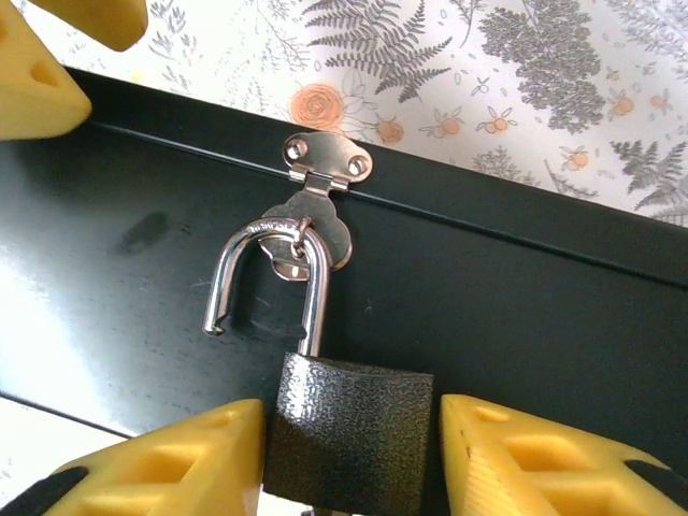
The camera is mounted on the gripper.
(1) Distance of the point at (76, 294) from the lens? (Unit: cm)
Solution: Around 10.5 cm
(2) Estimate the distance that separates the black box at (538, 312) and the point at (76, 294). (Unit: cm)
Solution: Around 11.4 cm
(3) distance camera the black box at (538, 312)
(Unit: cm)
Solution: Around 10.0 cm
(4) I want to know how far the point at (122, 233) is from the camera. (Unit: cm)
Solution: Around 10.6 cm
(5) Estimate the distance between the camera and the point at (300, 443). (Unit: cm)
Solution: Around 8.3 cm
